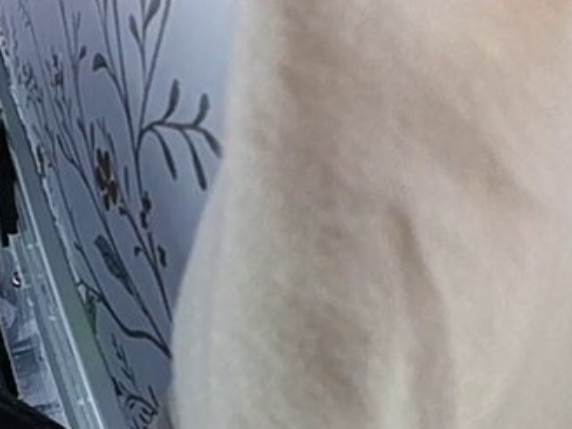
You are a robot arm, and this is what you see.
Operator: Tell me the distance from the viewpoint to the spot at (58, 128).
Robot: About 175 mm.
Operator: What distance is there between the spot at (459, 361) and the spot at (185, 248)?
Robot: About 59 mm.
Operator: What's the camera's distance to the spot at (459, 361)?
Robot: About 53 mm.
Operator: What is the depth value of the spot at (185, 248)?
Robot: About 101 mm.
